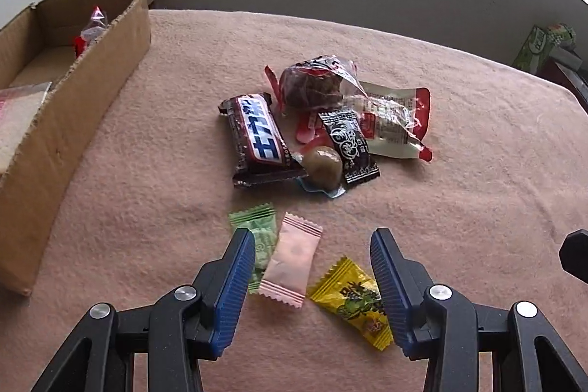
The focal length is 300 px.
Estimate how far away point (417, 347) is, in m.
0.064
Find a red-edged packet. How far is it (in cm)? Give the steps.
Location: (319, 83)
Endpoints: (274, 93), (355, 77)
Span in the image = √((355 − 274)² + (93 − 77)²) = 83 px
Actual span ≈ 5.9 cm
Depth = focal length × actual span ÷ span in the image = 300 × 5.9 ÷ 83 = 21.3 cm
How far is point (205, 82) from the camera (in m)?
0.225
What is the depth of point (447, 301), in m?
0.071
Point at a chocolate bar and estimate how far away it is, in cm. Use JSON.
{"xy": [265, 160], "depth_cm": 16.7}
